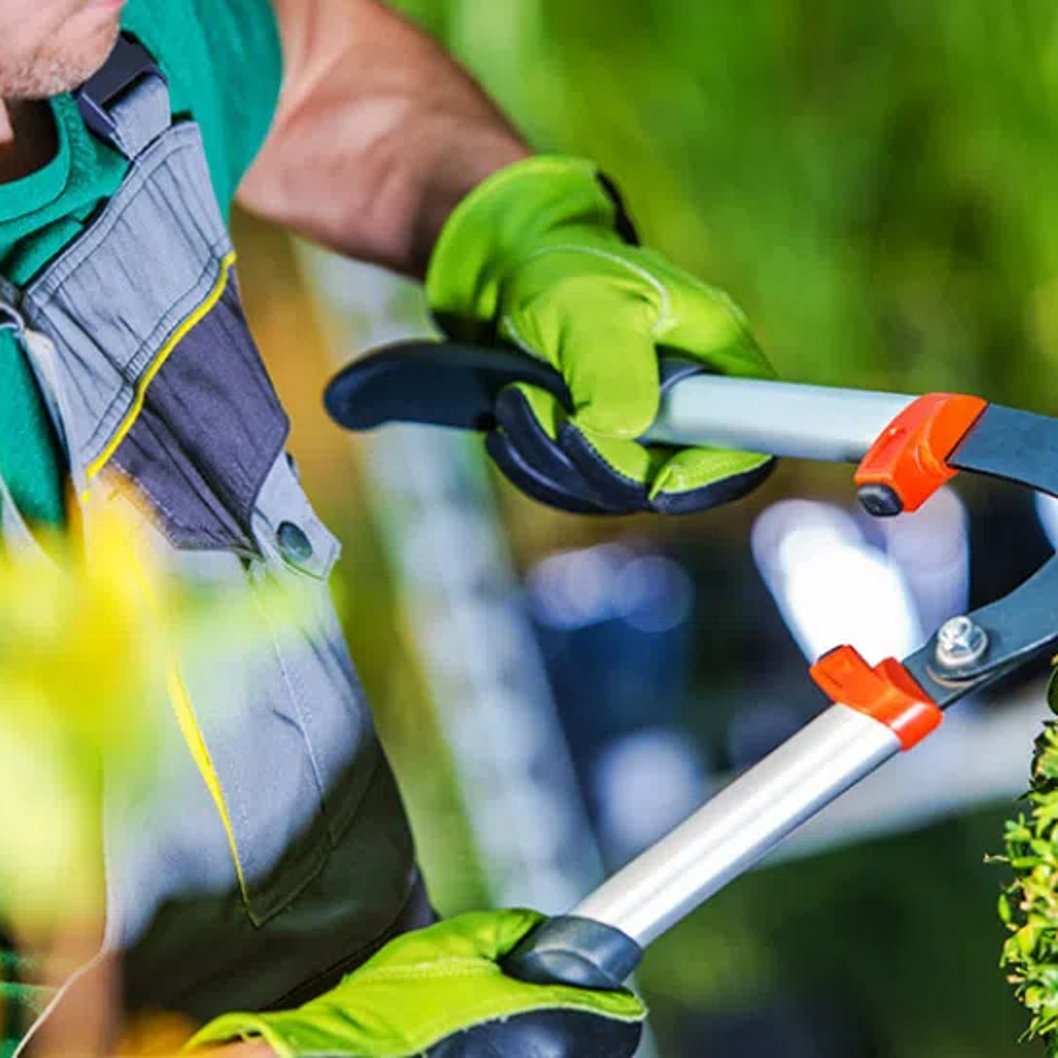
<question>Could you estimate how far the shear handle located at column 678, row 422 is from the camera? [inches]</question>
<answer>43.2</answer>
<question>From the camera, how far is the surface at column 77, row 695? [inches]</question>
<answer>35.6</answer>
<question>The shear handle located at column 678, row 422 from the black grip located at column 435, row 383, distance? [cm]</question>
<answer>11.8</answer>
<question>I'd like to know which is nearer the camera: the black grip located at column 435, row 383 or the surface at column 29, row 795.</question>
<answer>surface at column 29, row 795</answer>
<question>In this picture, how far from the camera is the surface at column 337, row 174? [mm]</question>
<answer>1257</answer>
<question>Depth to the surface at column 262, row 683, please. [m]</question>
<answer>1.017</answer>
